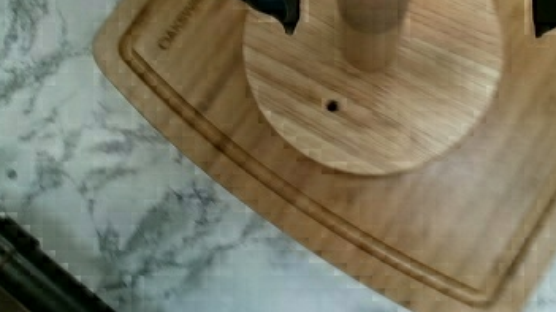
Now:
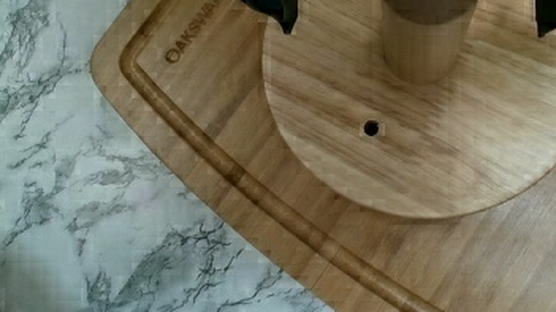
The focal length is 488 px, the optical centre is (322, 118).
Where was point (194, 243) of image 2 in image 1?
[188, 200]
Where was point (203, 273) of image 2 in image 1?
[197, 224]
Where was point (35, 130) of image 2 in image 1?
[42, 106]
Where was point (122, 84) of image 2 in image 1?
[122, 67]
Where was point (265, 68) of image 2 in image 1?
[246, 57]
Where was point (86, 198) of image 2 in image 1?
[93, 164]
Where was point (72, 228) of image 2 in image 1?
[82, 190]
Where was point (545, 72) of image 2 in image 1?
[461, 62]
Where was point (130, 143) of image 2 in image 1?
[130, 117]
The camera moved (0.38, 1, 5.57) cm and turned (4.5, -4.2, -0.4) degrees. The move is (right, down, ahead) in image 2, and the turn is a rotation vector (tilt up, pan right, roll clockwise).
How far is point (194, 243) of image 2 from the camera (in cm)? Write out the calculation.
Match in image 1: (188, 200)
Lens distortion: small
Corrected for the turn = (188, 200) rotated by (-4.5, 4.2, 0.4) degrees = (223, 237)
Parallax in x = 223 - 194 = 29 px
Pixels from centre = 223 - 322 = -99 px
Depth = (focal length * move right - pixels from centre * move ahead) / parallax = (488 * 0.38 - (-99) * 5.57) / 29 = (185.44 - (-551.43)) / 29 = 736.87 / 29 = 25.4 cm
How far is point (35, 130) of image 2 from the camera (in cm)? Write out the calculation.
Match in image 1: (42, 106)
Lens distortion: small
Corrected for the turn = (42, 106) rotated by (-4.5, 4.2, 0.4) degrees = (87, 142)
Parallax in x = 87 - 35 = 52 px
Pixels from centre = 87 - 322 = -235 px
Depth = (focal length * move right - pixels from centre * move ahead) / parallax = (488 * 0.38 - (-235) * 5.57) / 52 = (185.44 - (-1308.95)) / 52 = 1494.39 / 52 = 28.7 cm
